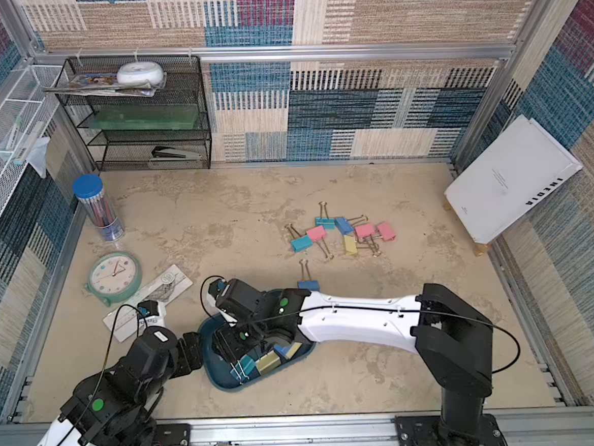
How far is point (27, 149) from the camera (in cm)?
78.1
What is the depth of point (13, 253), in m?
0.882
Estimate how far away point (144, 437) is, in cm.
65.0
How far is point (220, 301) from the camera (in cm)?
66.4
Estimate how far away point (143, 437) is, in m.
0.649
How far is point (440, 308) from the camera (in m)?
0.482
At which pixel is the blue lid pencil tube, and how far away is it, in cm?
(89, 189), 91.4 cm
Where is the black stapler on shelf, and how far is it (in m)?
(159, 151), 1.123 m
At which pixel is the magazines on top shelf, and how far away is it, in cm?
(129, 81), 88.5 cm
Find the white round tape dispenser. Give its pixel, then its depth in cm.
(135, 72), 91.4 cm
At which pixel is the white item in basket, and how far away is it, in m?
(36, 157), 0.791 m
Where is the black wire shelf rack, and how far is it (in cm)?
(138, 111), 108.5 cm
